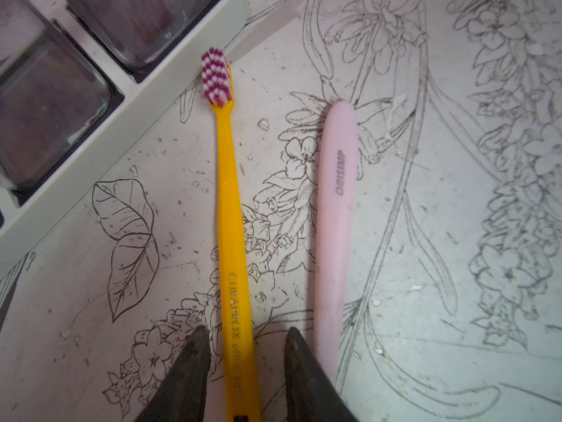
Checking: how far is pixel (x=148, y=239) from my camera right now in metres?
0.107 m

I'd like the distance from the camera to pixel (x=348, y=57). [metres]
0.120 m

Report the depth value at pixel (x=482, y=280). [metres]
0.103 m

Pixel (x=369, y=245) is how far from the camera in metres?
0.106 m

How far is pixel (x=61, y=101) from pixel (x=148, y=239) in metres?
0.070 m

